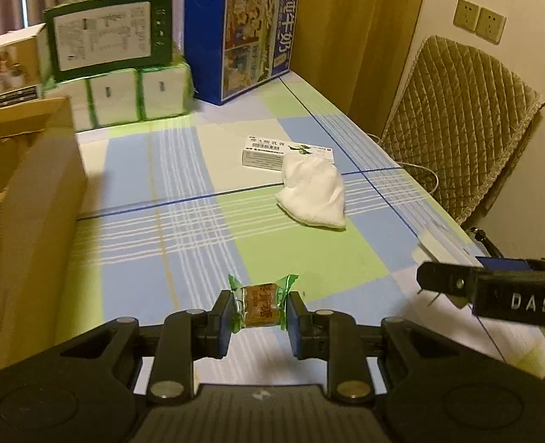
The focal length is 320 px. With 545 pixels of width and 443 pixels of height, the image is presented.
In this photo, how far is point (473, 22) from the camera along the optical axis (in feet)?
2.119

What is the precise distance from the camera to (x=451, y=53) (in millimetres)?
715

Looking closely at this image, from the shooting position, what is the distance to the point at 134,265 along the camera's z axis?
0.303m

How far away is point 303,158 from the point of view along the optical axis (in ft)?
1.303

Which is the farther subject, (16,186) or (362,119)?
(362,119)

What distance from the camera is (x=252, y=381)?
0.775ft

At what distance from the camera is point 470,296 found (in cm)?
14.3

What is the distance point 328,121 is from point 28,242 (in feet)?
1.727

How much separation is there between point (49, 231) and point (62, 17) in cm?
33.7

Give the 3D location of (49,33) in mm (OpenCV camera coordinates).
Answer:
(-334, -285, 329)

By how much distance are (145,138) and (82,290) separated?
282 millimetres

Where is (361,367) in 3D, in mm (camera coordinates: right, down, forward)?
(22, 35, 69)

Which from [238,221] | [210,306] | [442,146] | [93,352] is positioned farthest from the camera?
[442,146]

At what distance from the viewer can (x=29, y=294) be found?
19.1 cm

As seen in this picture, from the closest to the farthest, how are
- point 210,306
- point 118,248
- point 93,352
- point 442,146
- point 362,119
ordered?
point 93,352
point 210,306
point 118,248
point 442,146
point 362,119

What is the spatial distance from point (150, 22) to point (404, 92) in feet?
2.620

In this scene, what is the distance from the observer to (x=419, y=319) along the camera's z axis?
0.970 ft

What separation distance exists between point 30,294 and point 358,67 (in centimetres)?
99.0

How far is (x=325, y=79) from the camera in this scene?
86.8 cm

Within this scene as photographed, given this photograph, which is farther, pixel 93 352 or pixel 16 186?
pixel 16 186

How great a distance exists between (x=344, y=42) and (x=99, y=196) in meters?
0.779

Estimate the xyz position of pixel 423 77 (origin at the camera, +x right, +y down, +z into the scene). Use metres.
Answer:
(0.464, -0.437, 0.819)

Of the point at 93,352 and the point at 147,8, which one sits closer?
the point at 93,352
